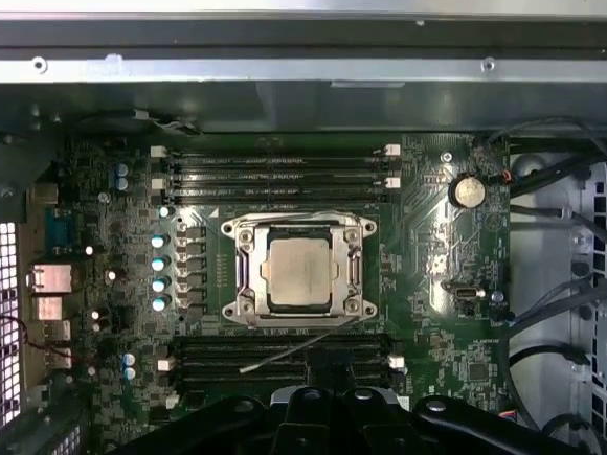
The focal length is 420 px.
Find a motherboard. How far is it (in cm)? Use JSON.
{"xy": [210, 251], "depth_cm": 27.5}
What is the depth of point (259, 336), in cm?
27.6
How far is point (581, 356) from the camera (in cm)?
28.6
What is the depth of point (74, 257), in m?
0.262
